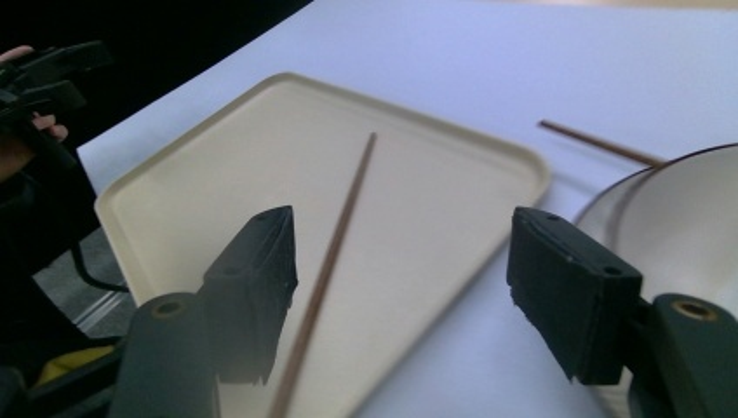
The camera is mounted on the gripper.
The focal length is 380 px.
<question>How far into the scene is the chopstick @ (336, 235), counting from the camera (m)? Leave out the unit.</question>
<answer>0.276</answer>
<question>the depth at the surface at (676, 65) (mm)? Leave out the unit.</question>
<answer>286</answer>
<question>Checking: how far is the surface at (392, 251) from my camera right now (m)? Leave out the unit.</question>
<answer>0.251</answer>
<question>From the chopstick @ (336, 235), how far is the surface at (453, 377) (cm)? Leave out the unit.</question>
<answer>12.7</answer>
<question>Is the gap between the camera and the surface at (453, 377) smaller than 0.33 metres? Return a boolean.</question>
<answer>True</answer>
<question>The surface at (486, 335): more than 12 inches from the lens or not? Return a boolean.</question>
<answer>False</answer>
